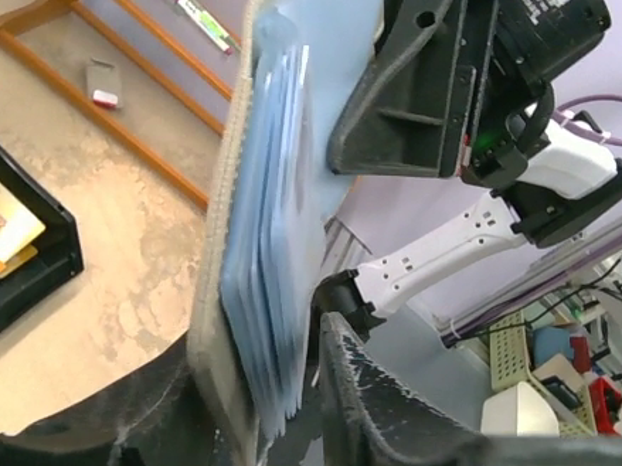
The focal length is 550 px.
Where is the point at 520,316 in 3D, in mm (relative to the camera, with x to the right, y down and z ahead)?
(405, 161, 1066)

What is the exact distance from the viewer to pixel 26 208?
547mm

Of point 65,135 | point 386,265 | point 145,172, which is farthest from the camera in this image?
point 145,172

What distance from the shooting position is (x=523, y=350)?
101.1 centimetres

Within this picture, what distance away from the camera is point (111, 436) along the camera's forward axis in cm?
6.8

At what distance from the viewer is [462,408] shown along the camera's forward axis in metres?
0.934

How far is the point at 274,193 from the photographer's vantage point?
0.351 ft

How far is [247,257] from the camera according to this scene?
0.338ft

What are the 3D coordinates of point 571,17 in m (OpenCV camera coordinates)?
(0.137, -0.113, 0.289)

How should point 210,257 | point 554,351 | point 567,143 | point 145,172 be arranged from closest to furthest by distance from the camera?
point 210,257, point 567,143, point 145,172, point 554,351

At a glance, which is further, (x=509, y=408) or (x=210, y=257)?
(x=509, y=408)

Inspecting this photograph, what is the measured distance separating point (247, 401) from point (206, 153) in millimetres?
774

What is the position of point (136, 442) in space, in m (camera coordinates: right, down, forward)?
(-0.024, 0.029, 0.075)

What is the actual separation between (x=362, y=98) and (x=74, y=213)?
547mm

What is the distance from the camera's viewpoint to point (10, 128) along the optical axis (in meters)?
0.655

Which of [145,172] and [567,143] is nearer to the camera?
[567,143]

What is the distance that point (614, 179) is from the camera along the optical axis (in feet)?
1.726

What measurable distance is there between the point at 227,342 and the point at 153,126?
0.771 metres

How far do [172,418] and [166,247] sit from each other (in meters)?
0.637

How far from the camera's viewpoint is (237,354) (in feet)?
0.378

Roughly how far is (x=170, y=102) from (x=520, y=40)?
26.85 inches

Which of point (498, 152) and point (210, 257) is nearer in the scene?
point (210, 257)

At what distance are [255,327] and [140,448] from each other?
0.039 meters
